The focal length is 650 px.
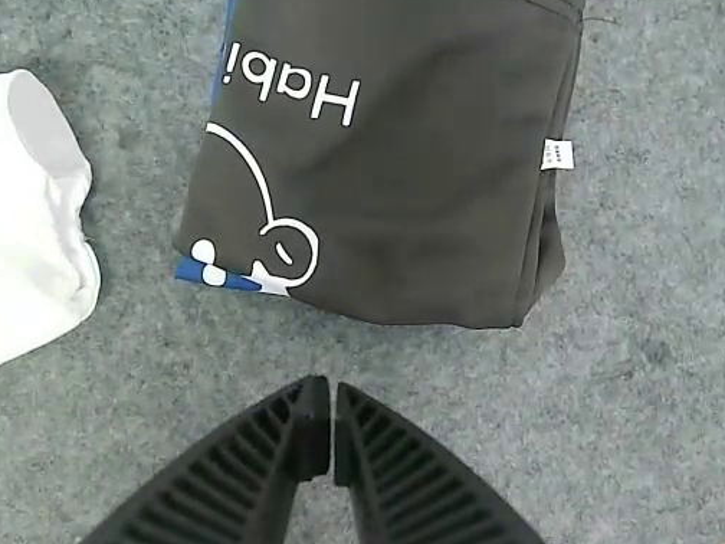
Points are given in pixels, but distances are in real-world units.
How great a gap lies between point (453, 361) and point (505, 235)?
0.245ft

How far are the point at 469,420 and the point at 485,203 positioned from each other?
0.11 m

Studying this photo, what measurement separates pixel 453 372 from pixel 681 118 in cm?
18.0

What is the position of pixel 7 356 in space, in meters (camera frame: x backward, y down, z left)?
(-0.272, 0.035, 0.147)

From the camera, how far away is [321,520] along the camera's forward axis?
0.932ft

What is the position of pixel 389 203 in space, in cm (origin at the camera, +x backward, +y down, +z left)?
(-26.4, -2.8, -1.1)

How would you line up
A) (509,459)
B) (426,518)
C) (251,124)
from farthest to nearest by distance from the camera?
(509,459)
(251,124)
(426,518)

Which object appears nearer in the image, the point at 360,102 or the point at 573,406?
the point at 360,102

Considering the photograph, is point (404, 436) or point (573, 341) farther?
point (573, 341)

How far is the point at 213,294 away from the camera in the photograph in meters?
0.29

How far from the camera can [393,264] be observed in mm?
263

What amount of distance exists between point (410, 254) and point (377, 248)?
1.4 centimetres

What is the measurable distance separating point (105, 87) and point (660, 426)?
1.004 feet

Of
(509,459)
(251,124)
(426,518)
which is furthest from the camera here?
(509,459)

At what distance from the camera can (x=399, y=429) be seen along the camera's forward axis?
11.9 cm

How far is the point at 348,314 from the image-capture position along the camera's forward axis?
0.27 meters

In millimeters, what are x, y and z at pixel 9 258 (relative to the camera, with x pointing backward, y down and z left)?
(-276, -6, 148)

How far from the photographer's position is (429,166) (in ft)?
0.87

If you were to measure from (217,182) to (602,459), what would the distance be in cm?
22.2

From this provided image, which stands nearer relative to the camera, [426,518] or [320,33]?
[426,518]

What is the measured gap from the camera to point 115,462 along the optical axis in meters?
0.27

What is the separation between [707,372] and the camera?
32.6cm

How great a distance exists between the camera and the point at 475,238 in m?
0.26
